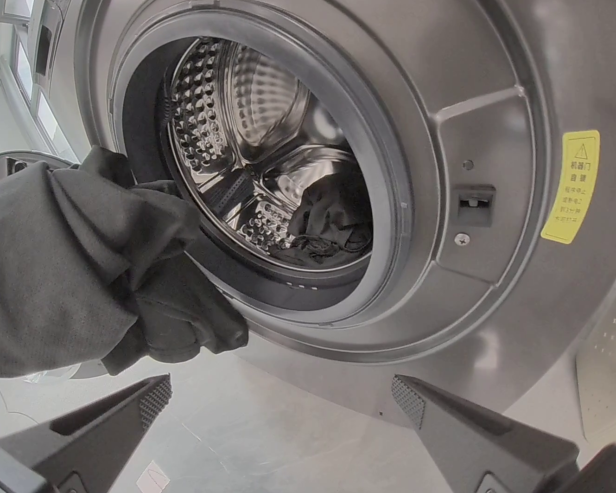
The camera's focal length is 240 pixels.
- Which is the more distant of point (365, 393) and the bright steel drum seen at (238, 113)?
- Out of point (365, 393) and the bright steel drum seen at (238, 113), the one further from the camera is the bright steel drum seen at (238, 113).
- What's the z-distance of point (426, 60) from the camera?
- In this image, the depth of point (426, 60) is roughly 3.1 inches.
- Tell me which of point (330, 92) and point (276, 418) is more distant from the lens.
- Between point (330, 92) and point (276, 418), the one lying at greater depth is point (276, 418).
